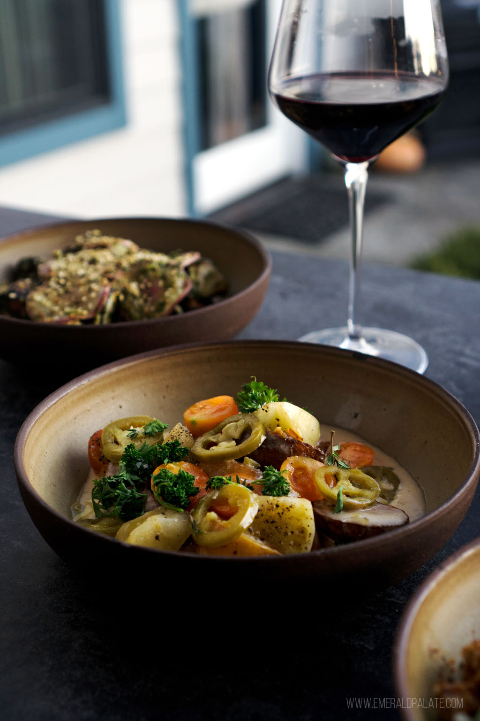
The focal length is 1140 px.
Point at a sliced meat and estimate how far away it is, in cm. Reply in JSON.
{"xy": [357, 521], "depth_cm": 49.7}
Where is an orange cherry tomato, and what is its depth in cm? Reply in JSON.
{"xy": [188, 469], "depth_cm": 53.5}
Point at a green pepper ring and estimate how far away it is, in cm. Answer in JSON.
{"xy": [236, 430], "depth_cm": 55.5}
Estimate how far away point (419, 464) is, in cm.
57.5
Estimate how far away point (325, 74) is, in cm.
67.3
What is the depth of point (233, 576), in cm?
45.0
